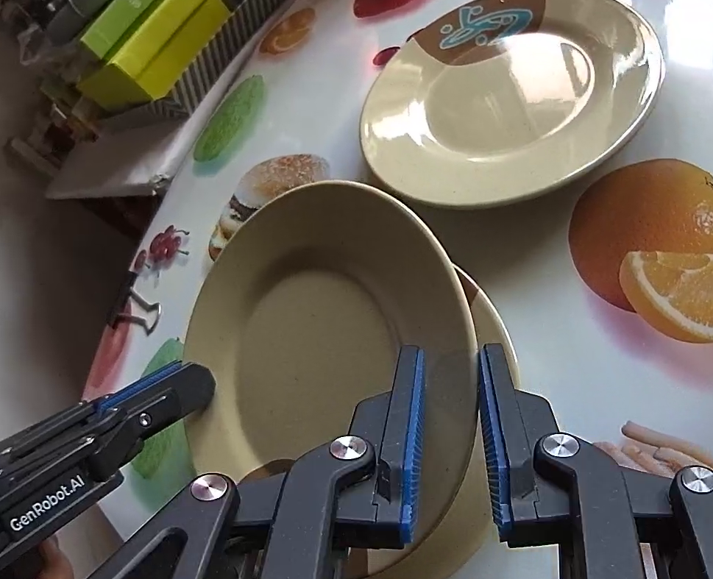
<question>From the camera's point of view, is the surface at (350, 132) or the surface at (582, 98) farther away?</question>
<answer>the surface at (350, 132)</answer>
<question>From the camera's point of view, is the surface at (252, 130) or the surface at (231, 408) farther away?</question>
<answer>the surface at (252, 130)</answer>
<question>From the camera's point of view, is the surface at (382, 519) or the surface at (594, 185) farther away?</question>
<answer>the surface at (594, 185)</answer>
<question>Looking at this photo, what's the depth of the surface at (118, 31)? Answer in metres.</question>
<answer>0.395 meters</answer>
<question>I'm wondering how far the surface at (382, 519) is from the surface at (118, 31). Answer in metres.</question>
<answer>0.530 meters</answer>
